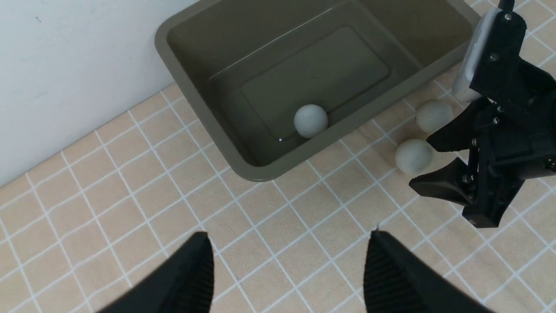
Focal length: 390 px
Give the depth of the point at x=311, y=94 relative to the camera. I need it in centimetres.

50.2 centimetres

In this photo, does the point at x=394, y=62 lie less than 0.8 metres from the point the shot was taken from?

Yes

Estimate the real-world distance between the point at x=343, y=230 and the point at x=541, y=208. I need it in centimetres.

21.4 centimetres

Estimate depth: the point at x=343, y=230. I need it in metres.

0.433 metres

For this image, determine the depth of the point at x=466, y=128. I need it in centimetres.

37.2 centimetres

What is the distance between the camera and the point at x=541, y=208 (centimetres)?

42.6 centimetres

